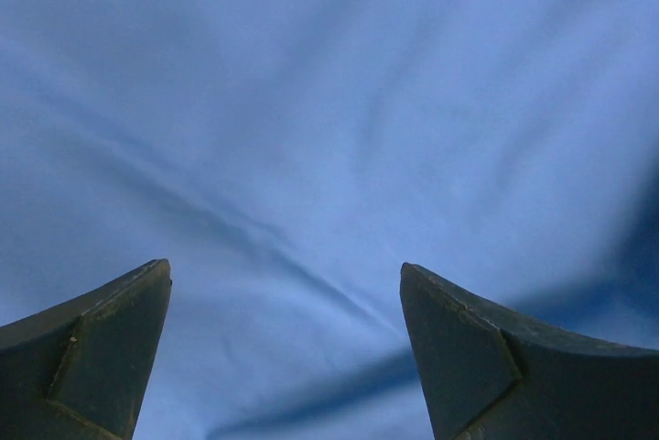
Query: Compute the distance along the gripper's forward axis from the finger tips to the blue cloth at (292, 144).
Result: 100 millimeters.
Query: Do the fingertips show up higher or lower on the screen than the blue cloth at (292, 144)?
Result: Lower.
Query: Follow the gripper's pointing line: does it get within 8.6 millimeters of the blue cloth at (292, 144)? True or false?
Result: False.
